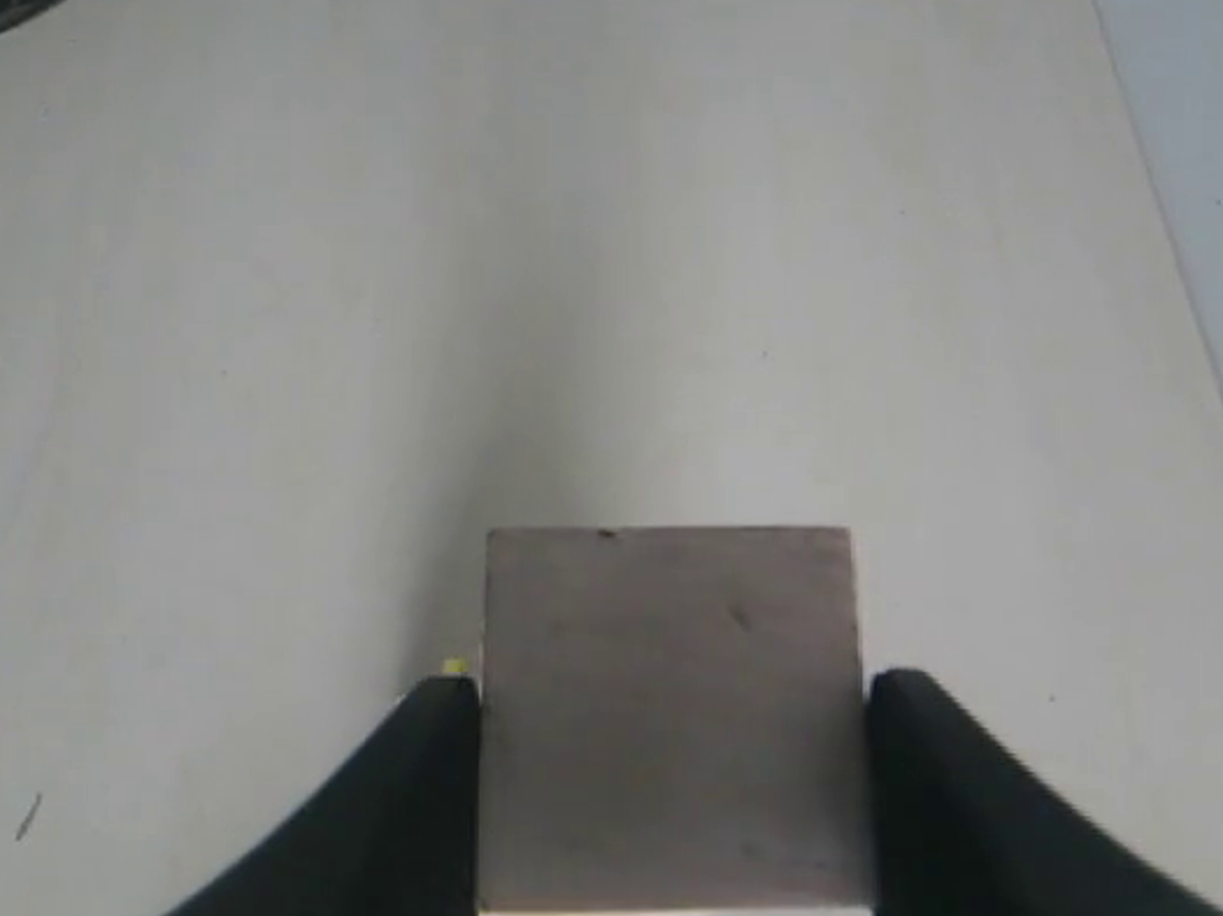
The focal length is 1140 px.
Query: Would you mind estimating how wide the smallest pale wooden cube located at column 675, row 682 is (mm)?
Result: around 38mm
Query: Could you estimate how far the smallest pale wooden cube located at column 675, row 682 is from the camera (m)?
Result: around 0.115m
